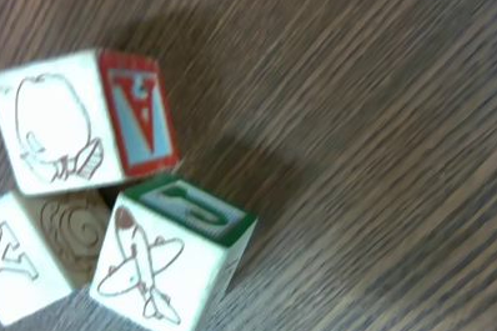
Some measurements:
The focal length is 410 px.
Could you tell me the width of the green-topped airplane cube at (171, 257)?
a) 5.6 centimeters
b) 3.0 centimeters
b) 3.0 centimeters
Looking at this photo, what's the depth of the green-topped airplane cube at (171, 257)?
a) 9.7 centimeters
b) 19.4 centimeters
a) 9.7 centimeters
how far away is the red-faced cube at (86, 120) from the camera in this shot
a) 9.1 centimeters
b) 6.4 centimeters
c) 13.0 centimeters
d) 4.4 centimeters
a) 9.1 centimeters
